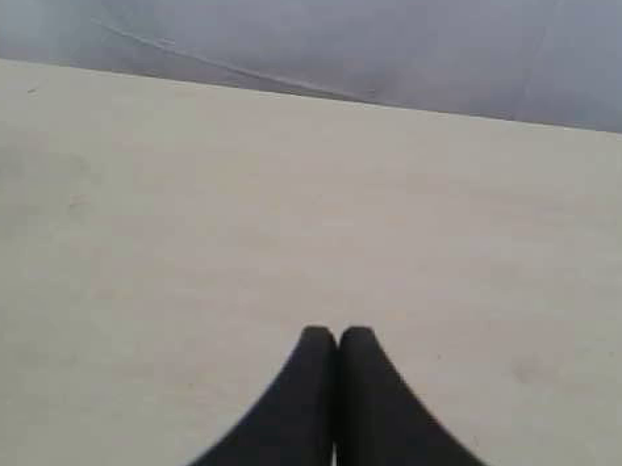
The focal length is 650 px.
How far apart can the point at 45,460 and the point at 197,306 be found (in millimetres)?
122

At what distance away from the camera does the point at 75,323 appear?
1.239ft

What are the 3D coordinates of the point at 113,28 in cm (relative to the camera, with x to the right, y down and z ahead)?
(-30.8, -32.1, 101.2)

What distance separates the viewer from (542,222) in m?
0.496

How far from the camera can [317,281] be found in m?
0.421

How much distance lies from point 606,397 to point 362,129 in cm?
34.4

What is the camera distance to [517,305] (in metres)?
0.411

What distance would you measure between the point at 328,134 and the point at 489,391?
32.1cm

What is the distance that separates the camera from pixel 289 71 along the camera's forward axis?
3.243 feet

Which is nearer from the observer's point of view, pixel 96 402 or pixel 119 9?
pixel 96 402

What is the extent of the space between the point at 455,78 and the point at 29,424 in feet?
2.529

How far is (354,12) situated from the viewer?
914mm

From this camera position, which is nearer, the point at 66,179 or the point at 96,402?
the point at 96,402

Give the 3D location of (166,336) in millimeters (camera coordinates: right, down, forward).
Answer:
(-82, 59, 373)

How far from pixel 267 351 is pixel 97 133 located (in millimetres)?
316

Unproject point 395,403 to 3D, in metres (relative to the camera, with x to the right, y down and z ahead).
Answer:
(0.011, 0.023, 0.088)

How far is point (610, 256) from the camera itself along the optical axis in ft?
1.515

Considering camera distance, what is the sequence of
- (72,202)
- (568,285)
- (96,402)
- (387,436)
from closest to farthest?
(387,436), (96,402), (568,285), (72,202)

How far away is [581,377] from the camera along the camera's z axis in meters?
0.363

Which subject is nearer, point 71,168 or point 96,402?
point 96,402

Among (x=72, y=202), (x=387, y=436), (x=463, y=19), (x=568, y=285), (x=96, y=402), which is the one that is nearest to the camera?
(x=387, y=436)

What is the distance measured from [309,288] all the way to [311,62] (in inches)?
24.79

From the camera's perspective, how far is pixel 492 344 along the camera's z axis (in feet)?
1.242
